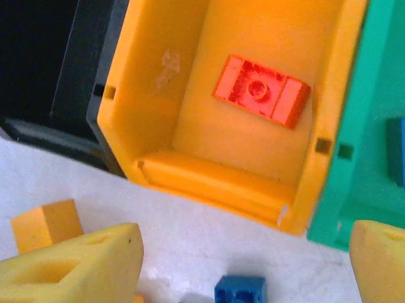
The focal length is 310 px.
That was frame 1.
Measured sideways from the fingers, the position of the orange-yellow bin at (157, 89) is 55 millimeters to the left.
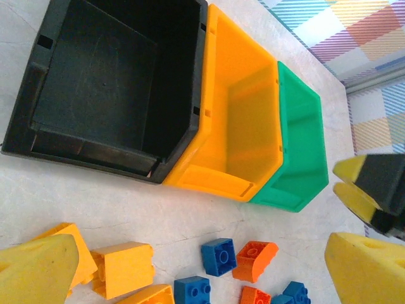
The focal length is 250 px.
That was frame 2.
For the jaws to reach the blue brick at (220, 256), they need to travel 22 millimeters to the right, 145 millimeters down and 122 millimeters forward.
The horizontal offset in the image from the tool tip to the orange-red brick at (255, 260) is 66 millimeters to the right.
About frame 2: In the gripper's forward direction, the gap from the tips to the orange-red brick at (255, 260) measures 137 millimeters.
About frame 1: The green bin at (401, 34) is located 181 millimeters from the end effector's fingertips.
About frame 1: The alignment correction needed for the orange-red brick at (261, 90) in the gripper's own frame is 12 millimeters to the right and 0 millimeters up.
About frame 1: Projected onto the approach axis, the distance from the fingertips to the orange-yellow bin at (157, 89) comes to 117 millimeters.
